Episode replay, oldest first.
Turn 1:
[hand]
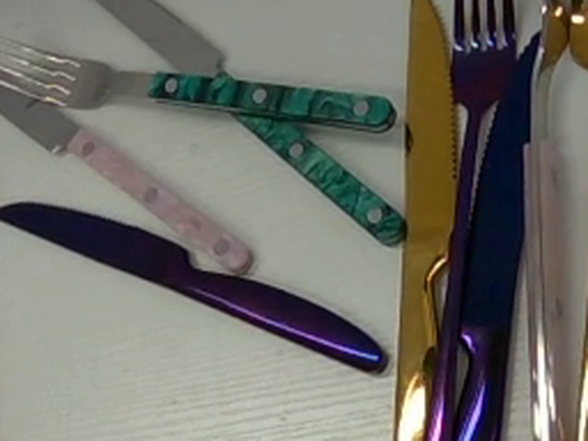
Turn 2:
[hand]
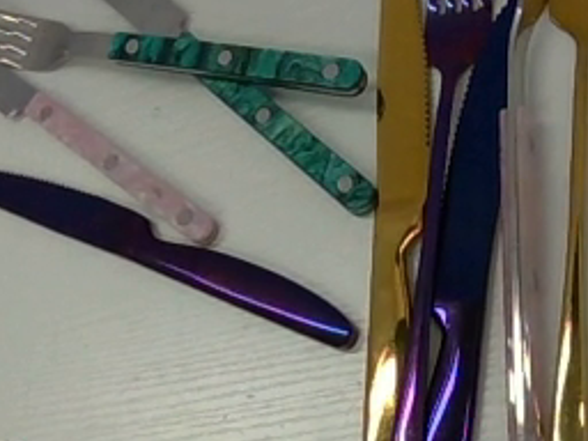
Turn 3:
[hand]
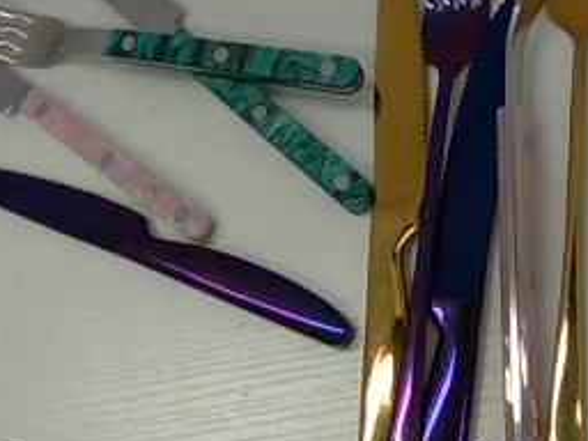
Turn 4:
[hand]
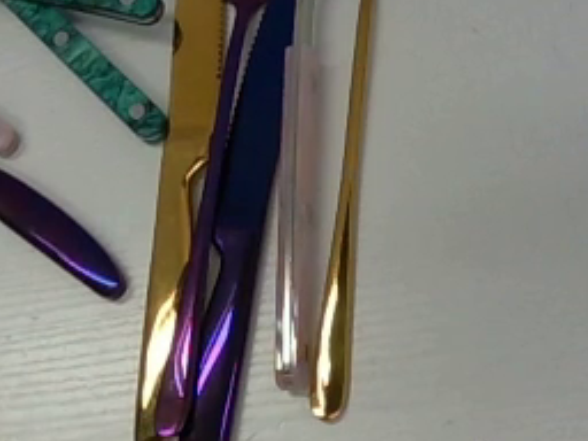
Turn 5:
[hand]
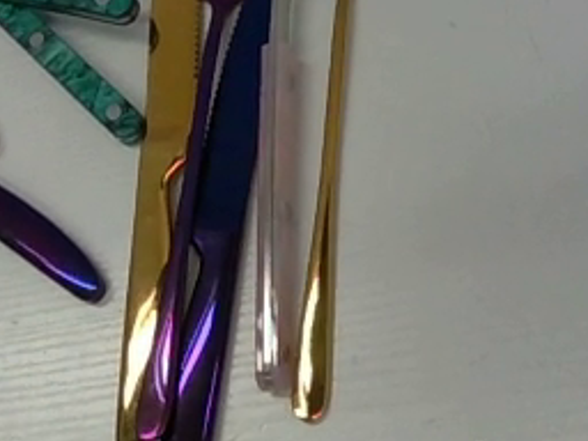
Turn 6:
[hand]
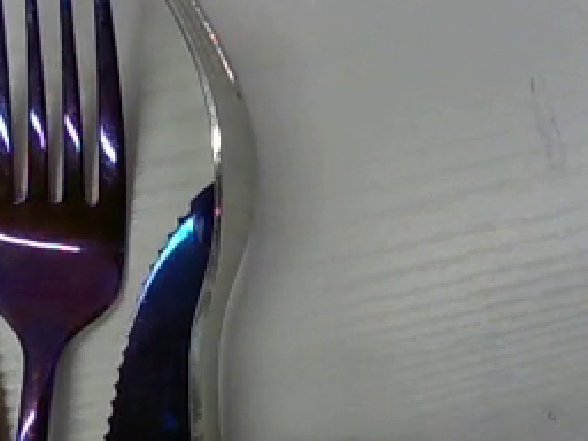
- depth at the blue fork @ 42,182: 14.7 cm.
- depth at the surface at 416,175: 15.1 cm.
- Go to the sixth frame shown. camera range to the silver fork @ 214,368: 14.7 cm.
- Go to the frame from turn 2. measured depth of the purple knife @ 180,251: 34.1 cm.
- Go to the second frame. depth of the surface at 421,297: 29.7 cm.
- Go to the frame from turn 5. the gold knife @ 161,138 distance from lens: 31.6 cm.
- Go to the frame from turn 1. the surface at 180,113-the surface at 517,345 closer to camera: The surface at 517,345.
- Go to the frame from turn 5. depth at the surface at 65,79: 32.8 cm.
